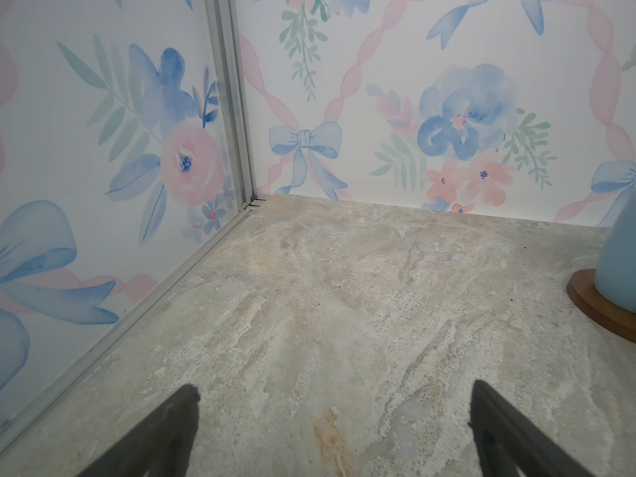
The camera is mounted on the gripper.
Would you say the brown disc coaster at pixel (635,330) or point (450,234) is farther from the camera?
Point (450,234) is deeper.
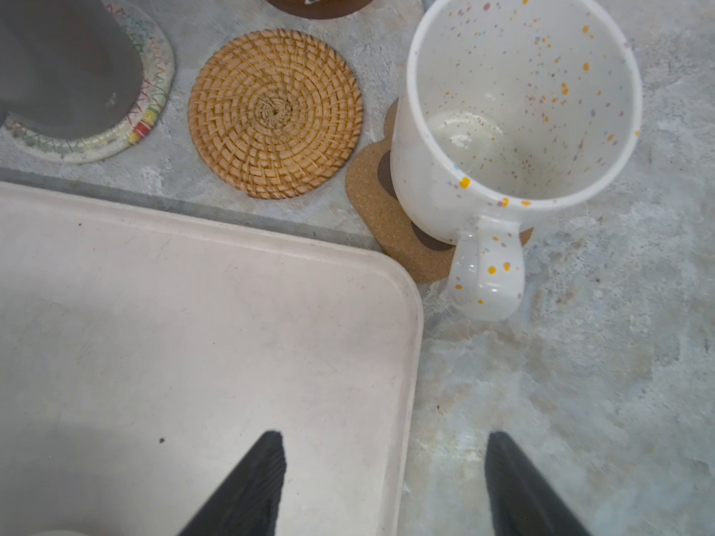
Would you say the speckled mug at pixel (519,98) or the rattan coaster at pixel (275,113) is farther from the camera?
The rattan coaster is deeper.
